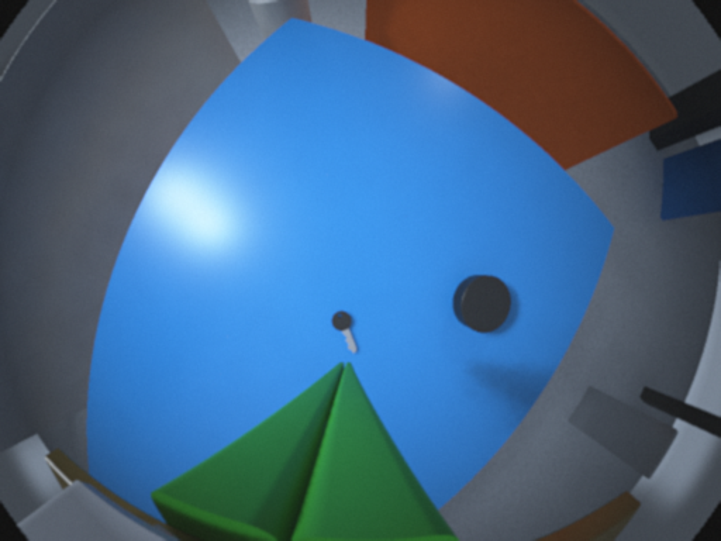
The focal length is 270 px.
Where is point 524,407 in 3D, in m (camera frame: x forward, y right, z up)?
(0.244, 0.195, -0.163)

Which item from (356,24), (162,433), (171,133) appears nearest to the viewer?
(162,433)

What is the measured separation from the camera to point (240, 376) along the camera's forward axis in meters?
0.241

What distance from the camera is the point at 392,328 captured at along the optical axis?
242 mm

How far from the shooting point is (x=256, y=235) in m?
0.241

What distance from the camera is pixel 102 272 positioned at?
40.2 centimetres

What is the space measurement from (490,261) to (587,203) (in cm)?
17.8

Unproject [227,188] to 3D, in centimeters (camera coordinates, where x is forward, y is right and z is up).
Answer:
(24.0, -13.6, 8.4)

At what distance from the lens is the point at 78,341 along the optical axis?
1.220 ft

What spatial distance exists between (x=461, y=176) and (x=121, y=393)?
1.692 feet

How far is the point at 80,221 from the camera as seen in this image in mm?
294

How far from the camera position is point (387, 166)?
0.242 meters

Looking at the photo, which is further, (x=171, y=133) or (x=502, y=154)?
(x=171, y=133)

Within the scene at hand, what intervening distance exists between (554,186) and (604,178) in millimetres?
1753

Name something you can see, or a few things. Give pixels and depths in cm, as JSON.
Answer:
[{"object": "cylinder", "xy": [482, 303], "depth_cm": 21.9}, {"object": "key", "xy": [344, 327], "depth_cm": 23.9}]

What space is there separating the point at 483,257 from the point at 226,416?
32.5cm

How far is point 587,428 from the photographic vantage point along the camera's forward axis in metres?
0.973

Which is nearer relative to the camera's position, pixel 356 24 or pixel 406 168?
pixel 406 168
